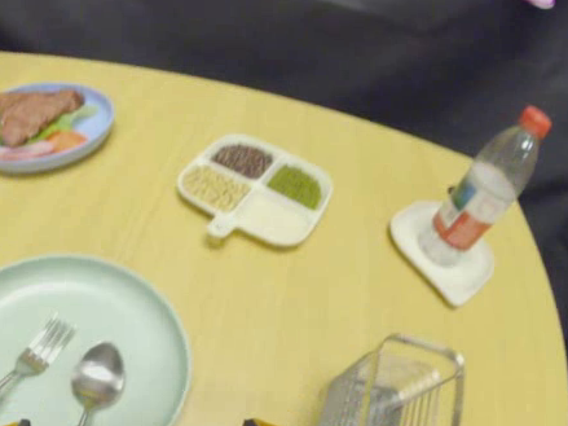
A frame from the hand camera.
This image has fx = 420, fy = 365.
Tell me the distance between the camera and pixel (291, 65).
approx. 75.5 centimeters
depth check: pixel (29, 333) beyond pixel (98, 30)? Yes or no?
no
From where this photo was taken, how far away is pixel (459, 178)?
approx. 65.9 centimeters
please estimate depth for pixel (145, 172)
approx. 46.0 centimeters
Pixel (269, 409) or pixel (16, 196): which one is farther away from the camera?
pixel (16, 196)
